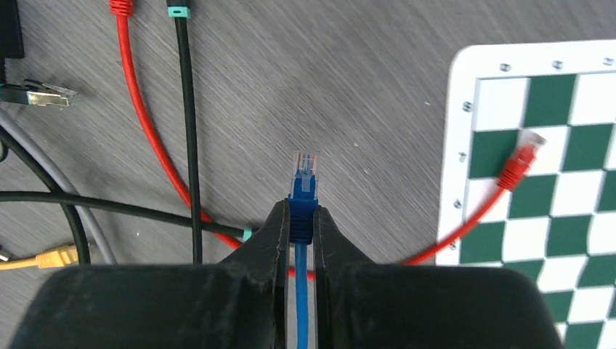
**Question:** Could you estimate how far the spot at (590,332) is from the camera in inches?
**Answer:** 11.6 inches

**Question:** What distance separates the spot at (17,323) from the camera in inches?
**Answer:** 9.9 inches

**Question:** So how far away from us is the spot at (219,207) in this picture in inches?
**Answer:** 9.2 inches

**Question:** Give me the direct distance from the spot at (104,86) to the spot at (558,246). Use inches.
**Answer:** 14.6 inches

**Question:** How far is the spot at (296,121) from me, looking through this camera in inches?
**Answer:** 8.7 inches

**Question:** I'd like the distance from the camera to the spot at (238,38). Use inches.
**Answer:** 7.9 inches

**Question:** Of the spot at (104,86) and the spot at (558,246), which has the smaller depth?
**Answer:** the spot at (104,86)

